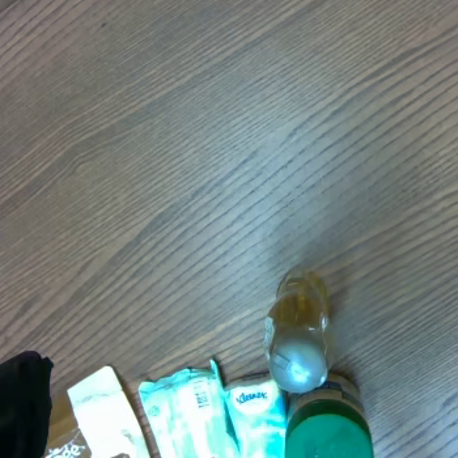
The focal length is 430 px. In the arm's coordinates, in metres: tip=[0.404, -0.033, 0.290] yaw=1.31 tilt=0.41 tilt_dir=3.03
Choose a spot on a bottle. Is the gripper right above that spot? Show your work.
Bottle: pixel (299, 314)
Where the gripper would land: (295, 251)
Offset right in the image ≈ 0.005 m
Offset up in the image ≈ -0.026 m
Image right, in the arm's axes = (cos(yaw), sin(yaw)) = (cos(1.31), sin(1.31)) = (0.258, 0.966)
Image up, in the arm's axes = (-sin(yaw), cos(yaw)) = (-0.966, 0.258)
Move = offset right × image right + offset up × image up = 0.005 × (0.258, 0.966) + (-0.026) × (-0.966, 0.258) = (0.026, -0.002) m
Goal = tip + move = (0.404, -0.033) + (0.026, -0.002) = (0.430, -0.035) m
Distance to move = √(0.026² + (-0.002)²) = 0.026 m
Lined up (within 0.02 m)? 0.026 ≥ 0.02, so no
